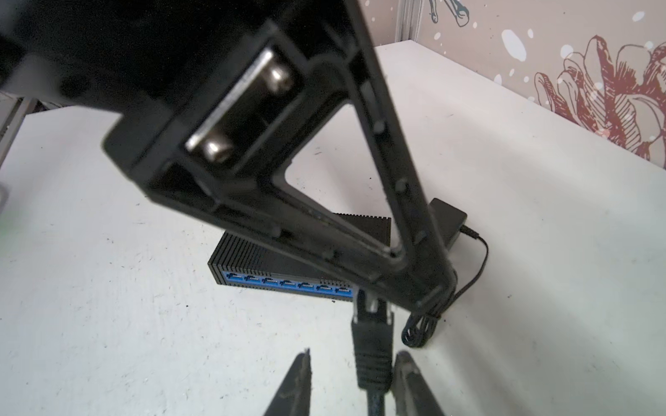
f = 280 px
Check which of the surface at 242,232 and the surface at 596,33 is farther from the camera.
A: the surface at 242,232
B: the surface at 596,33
B
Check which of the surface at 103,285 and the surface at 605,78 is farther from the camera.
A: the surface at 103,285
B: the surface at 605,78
B
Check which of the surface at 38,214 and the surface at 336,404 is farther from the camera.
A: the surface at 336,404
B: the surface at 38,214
B
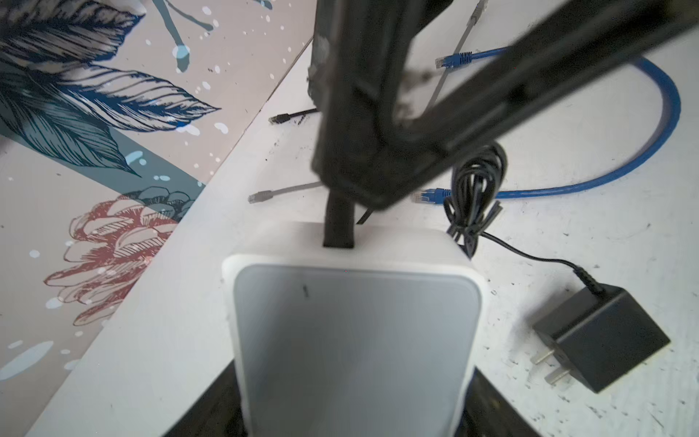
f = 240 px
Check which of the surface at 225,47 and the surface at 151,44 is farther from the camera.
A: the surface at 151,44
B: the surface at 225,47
B
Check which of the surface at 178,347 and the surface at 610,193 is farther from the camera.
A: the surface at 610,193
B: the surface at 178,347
B
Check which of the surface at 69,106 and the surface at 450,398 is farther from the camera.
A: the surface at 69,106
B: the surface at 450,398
A
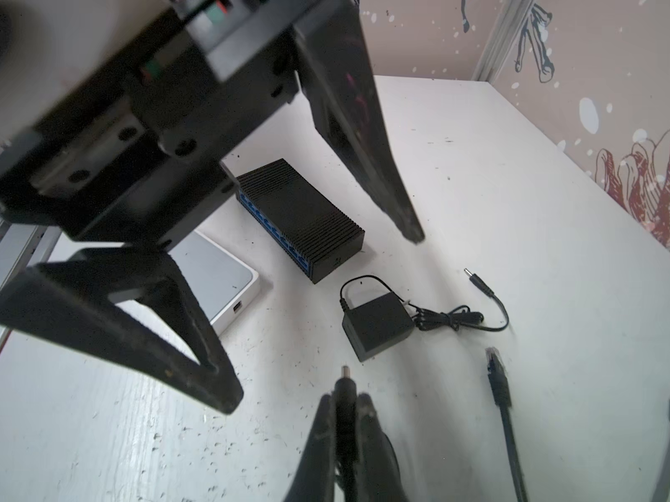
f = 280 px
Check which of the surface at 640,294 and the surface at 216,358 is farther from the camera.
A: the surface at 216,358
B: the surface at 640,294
B
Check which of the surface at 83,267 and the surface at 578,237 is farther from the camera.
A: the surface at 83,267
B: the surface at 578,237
B
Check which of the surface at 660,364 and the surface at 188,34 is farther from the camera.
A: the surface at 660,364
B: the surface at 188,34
A
